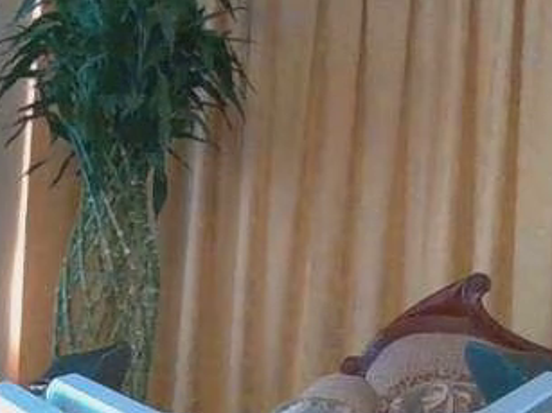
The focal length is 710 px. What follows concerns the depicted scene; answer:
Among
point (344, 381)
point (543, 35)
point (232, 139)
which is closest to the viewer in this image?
point (344, 381)

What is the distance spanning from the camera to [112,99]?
1.894 m

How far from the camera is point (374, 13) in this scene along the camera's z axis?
8.142ft

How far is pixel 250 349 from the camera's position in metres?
2.579

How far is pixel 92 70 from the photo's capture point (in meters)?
1.860

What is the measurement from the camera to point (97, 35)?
187.1 cm

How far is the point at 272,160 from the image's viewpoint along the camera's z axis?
2.581 metres

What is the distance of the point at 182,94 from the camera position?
6.798ft

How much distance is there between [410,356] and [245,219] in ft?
3.118

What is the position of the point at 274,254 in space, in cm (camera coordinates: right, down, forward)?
(-0.8, 17.1, 257.5)

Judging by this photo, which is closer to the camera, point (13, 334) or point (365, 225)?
point (365, 225)

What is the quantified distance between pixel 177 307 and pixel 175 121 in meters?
0.871

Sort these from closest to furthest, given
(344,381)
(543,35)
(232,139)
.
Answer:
(344,381), (543,35), (232,139)

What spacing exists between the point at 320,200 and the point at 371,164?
22.0cm

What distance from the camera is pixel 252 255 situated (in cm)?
258.5

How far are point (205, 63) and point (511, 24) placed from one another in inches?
41.91

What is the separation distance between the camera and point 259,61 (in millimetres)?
2599

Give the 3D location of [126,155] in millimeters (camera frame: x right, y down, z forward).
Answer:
(-421, -145, 1987)

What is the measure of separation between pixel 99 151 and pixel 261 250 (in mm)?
811

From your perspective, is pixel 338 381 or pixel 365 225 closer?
pixel 338 381

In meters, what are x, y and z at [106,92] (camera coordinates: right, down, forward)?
(-0.458, -0.310, 1.901)

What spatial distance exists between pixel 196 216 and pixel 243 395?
677mm

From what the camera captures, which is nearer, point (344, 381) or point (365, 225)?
point (344, 381)
